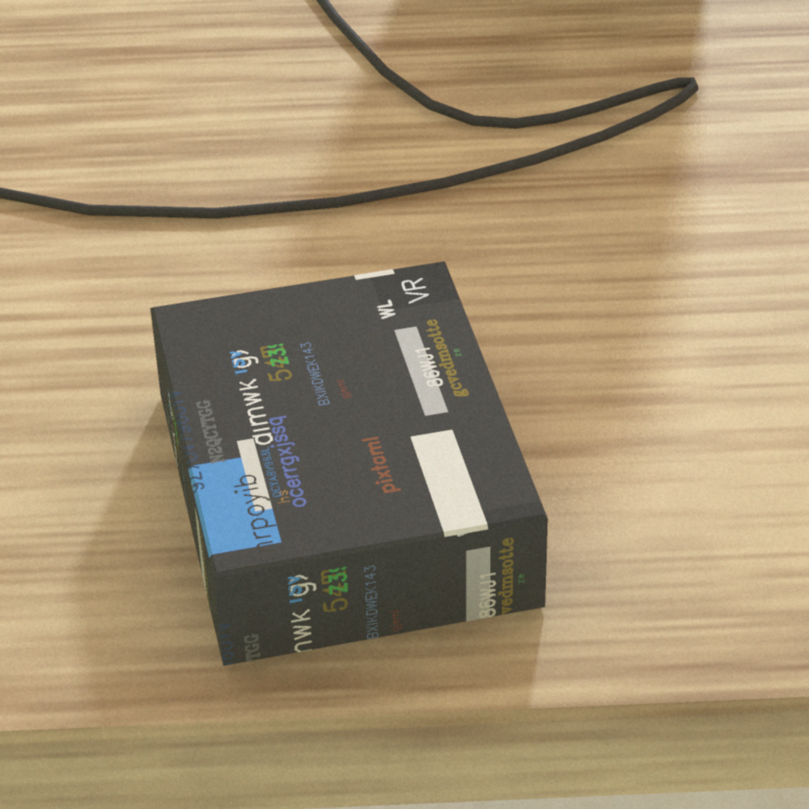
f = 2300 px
Can you tell how far the box is from the camera?
20.1 inches

For the box, is its width over 4 inches? (Y/N)
N

